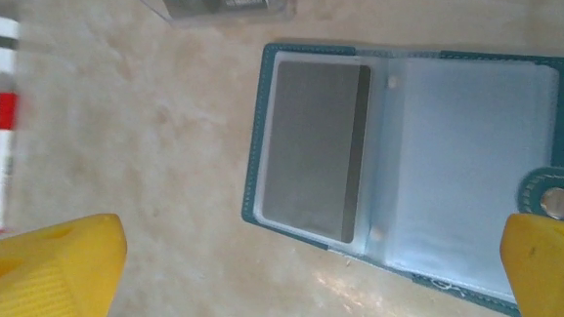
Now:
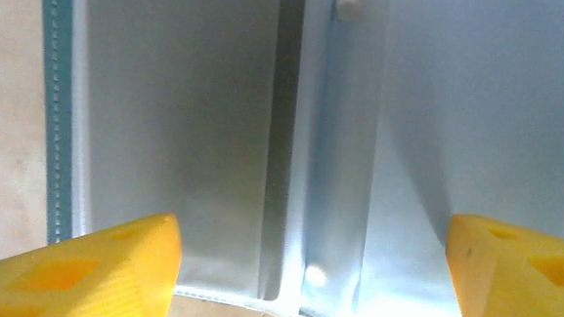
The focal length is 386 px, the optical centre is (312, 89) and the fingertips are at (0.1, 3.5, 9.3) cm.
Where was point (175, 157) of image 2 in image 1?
[305, 158]
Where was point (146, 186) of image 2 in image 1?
[290, 173]
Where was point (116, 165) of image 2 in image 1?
[279, 162]
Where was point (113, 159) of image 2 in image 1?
[278, 159]
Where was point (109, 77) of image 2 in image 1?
[281, 118]
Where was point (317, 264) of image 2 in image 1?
[375, 227]
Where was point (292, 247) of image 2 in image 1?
[361, 212]
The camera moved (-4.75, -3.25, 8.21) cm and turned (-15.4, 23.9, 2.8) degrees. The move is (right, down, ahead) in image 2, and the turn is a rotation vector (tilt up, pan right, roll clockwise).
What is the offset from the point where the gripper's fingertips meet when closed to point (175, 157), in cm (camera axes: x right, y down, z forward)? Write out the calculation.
Same point in image 1: (305, 158)
Lens distortion: small
Corrected for the turn = (305, 158) rotated by (15.4, -23.9, -2.8) degrees = (134, 58)
Parallax in y = 58 − 157 = -99 px
Pixels from centre = 58 − 89 = -31 px
Depth = (focal length × move down − pixels from centre × move ahead) / parallax = (386 × (-3.25) − (-31) × 8.21) / (-99) = (-1254.5 − (-254.51)) / (-99) = -999.99 / (-99) = 10.1 cm
Right of the camera = (x − centre x) × depth / focal length = (175 − 312) × 10.1 / 386 = -3.6 cm
Down from the camera = (y − centre y) × depth / focal length = (157 − 89) × 10.1 / 386 = 1.8 cm
From the fingertips = (right, down, depth) − fingertips = (-3.6, 1.8, 10.1) − (0.1, 3.5, 9.3) = (-3.7, -1.7, 0.8) cm
Between the fingers? maybe
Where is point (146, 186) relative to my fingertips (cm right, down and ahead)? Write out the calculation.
Same point in image 1: (290, 173)
Lens distortion: small
Corrected for the turn = (290, 173) rotated by (15.4, -23.9, -2.8) degrees = (118, 75)
Parallax in y = 75 − 186 = -111 px
Pixels from centre = 75 − 89 = -14 px
Depth = (focal length × move down − pixels from centre × move ahead) / parallax = (386 × (-3.25) − (-14) × 8.21) / (-111) = (-1254.5 − (-114.94)) / (-111) = -1139.56 / (-111) = 10.3 cm
Right of the camera = (x − centre x) × depth / focal length = (146 − 312) × 10.3 / 386 = -4.4 cm
Down from the camera = (y − centre y) × depth / focal length = (186 − 89) × 10.3 / 386 = 2.6 cm
From the fingertips = (right, down, depth) − fingertips = (-4.4, 2.6, 10.3) − (0.1, 3.5, 9.3) = (-4.5, -0.9, 1.0) cm
Between the fingers? maybe
